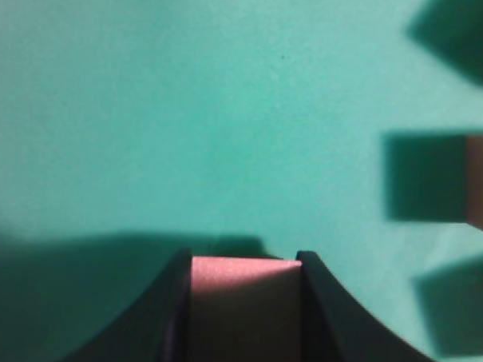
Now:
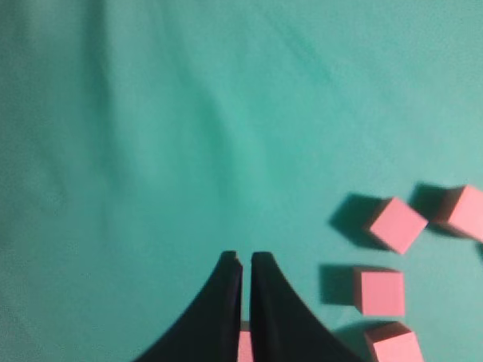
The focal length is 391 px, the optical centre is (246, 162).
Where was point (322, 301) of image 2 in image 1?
[392, 216]
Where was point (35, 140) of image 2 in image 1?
out of view
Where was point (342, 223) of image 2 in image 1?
[444, 35]
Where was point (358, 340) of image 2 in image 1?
[474, 292]
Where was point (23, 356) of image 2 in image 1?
out of view
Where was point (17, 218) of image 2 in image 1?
out of view
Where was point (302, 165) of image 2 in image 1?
out of view
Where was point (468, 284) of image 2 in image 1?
out of view
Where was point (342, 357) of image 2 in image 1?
on the gripper
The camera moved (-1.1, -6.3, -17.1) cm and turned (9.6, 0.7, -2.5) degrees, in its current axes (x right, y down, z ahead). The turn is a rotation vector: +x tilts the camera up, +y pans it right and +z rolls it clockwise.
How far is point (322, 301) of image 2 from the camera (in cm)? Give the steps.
Same point in image 1: (392, 216)
Lens distortion: small
With the camera's turn undone = (392, 216) rotated by (-9.6, -0.7, 2.5) degrees = (388, 291)
Disparity in x = 388 − 322 = 66 px
Pixels from centre = 388 − 246 = 142 px
Depth = (focal length × move right − pixels from centre × move ahead) / disparity = (391 × (-1.1) − 142 × (-17.1)) / 66 = (-430.1 − (-2428.2)) / 66 = 1998.1 / 66 = 30.3 cm
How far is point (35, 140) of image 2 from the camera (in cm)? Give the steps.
Same point in image 1: out of view, so can't triangulate
Depth by eye ≈ 32.2 cm
